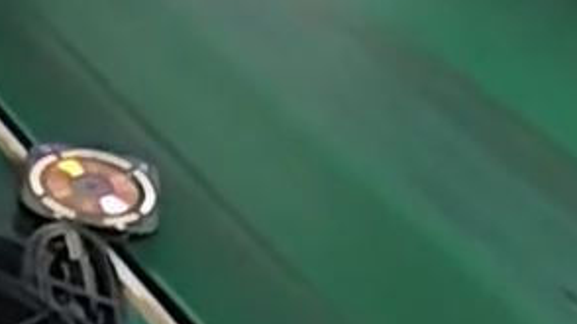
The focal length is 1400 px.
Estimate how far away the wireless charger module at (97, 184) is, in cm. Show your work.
Opposite edges: (21, 172), (158, 203)
True size ~ 6.0 cm
Size in the image = sqrt((158 - 21)**2 + (203 - 172)**2) = 140 px
Distance from the camera = focal length * true size / size in the image = 1400 * 6.0 / 140 = 60.0 cm
